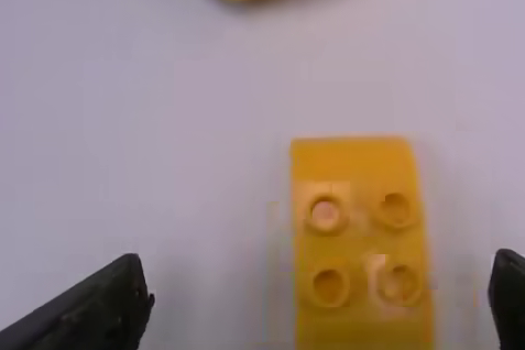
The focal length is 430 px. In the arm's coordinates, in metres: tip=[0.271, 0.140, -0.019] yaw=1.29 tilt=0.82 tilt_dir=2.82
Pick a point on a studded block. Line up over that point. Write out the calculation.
Studded block: at (362, 245)
Spot straight below the gripper: (319, 276)
Offset right in the image: about 0.010 m
Offset up in the image: about 0.006 m
Image right, in the arm's axes = (cos(yaw), sin(yaw)) = (cos(1.29), sin(1.29)) = (0.277, 0.961)
Image up, in the arm's axes = (-sin(yaw), cos(yaw)) = (-0.961, 0.277)
Move = offset right * image right + offset up * image up = 0.010 * (0.277, 0.961) + 0.006 * (-0.961, 0.277) = (-0.003, 0.011) m
Goal = tip + move = (0.271, 0.140) + (-0.003, 0.011) = (0.268, 0.151) m
Distance to move = sqrt((-0.003)^2 + 0.011^2) = 0.011 m
Lined up before moving (within 0.02 m)? 0.011 < 0.02, so yes
